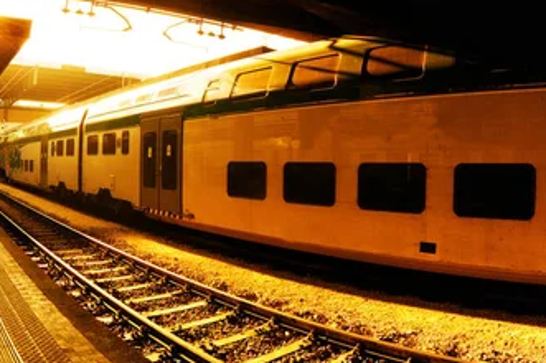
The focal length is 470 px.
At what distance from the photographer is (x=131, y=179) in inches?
503

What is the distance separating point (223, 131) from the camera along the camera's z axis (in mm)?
9409

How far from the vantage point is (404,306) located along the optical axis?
22.2ft

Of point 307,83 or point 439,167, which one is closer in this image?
point 439,167

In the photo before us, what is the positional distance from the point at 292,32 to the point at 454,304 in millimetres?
9504

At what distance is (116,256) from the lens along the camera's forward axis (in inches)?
381

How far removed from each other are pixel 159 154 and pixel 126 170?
1.99 meters

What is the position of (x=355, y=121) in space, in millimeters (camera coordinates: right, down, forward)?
(1289, -943, 7106)

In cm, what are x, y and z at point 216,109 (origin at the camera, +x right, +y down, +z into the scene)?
(-113, -149, 959)

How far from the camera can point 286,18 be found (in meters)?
13.0

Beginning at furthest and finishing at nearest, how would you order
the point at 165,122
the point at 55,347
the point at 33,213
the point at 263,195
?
the point at 33,213 > the point at 165,122 > the point at 263,195 > the point at 55,347

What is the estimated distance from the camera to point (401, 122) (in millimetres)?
6620

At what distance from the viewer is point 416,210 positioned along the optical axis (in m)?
6.55

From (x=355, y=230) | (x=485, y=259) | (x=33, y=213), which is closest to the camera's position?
(x=485, y=259)

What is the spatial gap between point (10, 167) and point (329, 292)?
28895mm

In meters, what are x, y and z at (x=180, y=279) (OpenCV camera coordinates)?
(-1.43, 1.52, 7.59)

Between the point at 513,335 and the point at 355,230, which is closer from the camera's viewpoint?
the point at 513,335

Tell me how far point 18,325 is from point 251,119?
16.2 feet

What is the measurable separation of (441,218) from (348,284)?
2194 mm

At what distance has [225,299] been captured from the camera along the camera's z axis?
22.2ft

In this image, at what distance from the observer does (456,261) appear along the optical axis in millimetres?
6326

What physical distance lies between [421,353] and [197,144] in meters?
6.68

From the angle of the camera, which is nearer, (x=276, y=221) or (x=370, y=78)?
(x=370, y=78)
